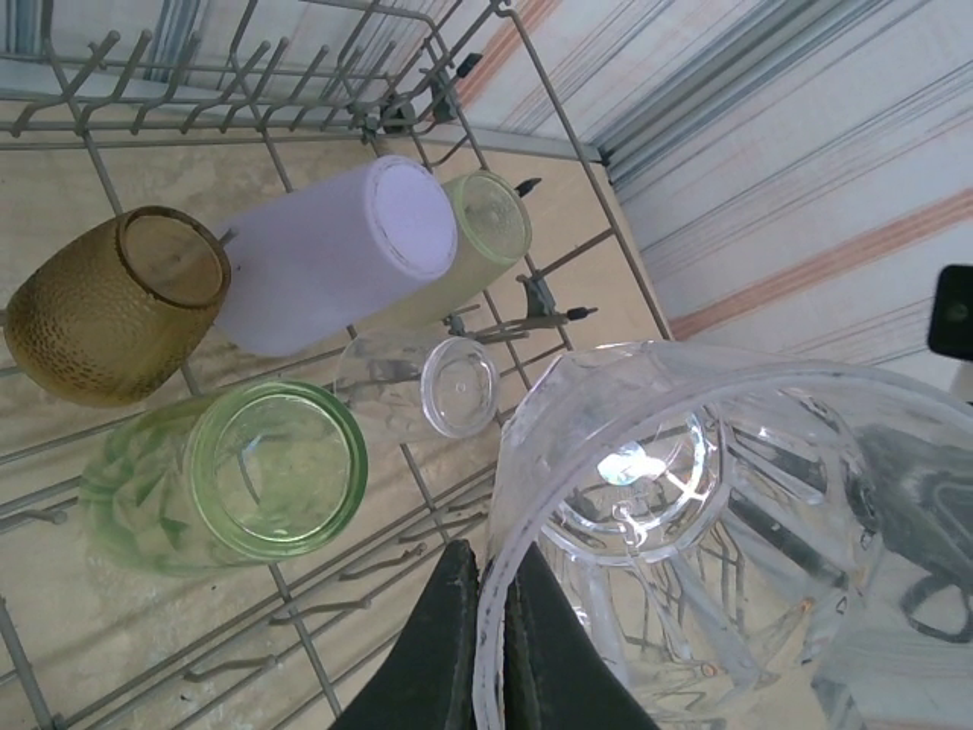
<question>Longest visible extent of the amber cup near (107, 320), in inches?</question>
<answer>3.9 in.</answer>
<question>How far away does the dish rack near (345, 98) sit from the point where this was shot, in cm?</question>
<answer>48.2 cm.</answer>
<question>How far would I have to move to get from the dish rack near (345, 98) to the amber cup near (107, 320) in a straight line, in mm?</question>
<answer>319 mm.</answer>
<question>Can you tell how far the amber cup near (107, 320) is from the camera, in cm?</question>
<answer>23.6 cm.</answer>
